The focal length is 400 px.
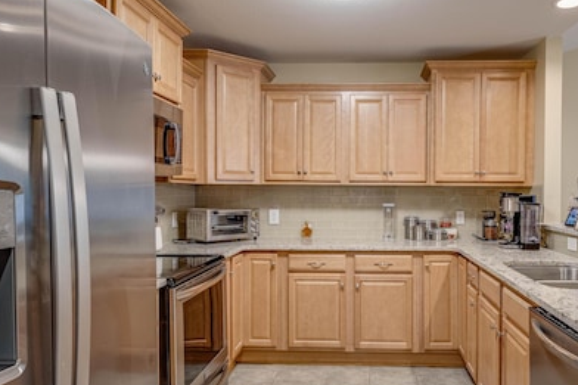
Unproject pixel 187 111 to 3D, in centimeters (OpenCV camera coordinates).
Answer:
(-71, -60, 318)

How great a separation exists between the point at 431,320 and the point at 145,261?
2345mm

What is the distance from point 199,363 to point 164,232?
4.23ft

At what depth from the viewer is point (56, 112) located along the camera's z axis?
34.7 inches

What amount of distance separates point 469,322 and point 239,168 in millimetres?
2087

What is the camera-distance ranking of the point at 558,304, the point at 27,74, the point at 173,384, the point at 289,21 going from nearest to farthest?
the point at 27,74, the point at 558,304, the point at 173,384, the point at 289,21

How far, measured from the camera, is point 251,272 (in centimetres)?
318

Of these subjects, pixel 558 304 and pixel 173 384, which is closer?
pixel 558 304

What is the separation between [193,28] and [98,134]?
7.40 ft

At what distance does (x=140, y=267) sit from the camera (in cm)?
127

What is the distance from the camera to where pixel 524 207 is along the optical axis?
2.70 m

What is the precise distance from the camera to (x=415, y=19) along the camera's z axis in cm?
264

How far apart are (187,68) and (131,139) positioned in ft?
6.78

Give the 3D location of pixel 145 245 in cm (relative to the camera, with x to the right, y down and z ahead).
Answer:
(-42, 16, 131)

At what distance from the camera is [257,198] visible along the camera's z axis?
378cm

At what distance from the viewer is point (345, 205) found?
3.67 metres

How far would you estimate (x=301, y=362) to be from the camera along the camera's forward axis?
3.17 m

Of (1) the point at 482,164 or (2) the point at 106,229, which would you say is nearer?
(2) the point at 106,229

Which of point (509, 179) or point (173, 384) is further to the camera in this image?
point (509, 179)

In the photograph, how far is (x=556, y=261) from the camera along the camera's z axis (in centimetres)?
219

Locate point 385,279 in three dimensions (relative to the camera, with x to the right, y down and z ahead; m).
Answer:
(0.76, 0.67, 3.01)

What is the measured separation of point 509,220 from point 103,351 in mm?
2841

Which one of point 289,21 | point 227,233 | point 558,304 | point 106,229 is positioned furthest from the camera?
point 227,233
